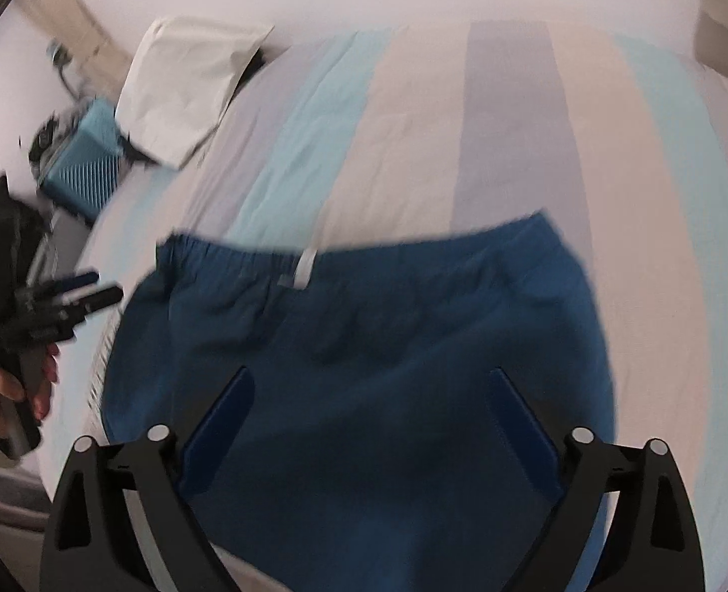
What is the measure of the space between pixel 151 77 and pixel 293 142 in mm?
401

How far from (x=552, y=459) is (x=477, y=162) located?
31.0 cm

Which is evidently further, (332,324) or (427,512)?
(332,324)

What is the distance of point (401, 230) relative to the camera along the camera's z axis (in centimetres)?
29.5

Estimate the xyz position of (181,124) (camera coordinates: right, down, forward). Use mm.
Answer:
(-377, -344, 478)

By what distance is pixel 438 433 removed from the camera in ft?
0.67

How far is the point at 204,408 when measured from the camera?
83 mm

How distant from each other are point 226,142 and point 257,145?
0.10 meters

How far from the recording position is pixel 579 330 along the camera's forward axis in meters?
0.20

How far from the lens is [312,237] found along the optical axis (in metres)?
0.33

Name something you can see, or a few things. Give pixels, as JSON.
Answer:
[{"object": "teal basket", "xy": [86, 170]}]

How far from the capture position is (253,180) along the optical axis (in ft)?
1.34

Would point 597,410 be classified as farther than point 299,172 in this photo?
No

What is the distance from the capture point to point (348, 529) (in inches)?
7.31

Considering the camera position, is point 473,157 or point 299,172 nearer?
point 473,157

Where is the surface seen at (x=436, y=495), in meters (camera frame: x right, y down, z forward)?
(0.050, 0.143, 0.184)

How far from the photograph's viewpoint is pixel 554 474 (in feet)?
0.20

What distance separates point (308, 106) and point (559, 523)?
54.1 cm
